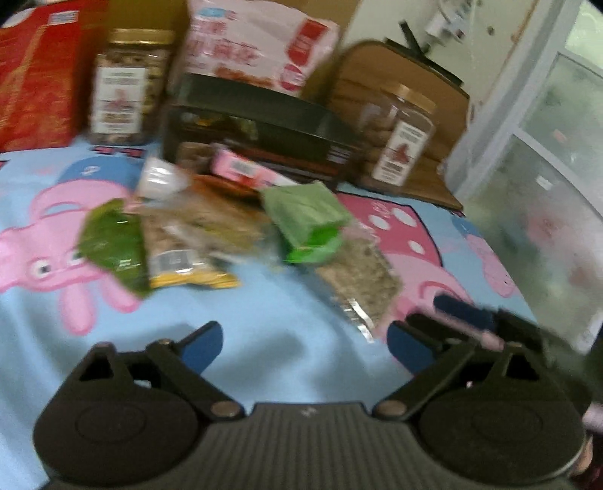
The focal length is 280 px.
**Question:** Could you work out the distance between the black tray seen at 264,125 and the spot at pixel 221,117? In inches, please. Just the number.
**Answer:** 1.6

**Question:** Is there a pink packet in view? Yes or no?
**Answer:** yes

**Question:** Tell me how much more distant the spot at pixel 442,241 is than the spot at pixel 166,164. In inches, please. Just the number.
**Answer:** 7.1

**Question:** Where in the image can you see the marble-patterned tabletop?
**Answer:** not in frame

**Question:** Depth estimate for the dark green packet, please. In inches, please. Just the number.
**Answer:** 6.4

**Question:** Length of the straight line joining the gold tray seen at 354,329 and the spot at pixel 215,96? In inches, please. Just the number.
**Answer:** not in frame

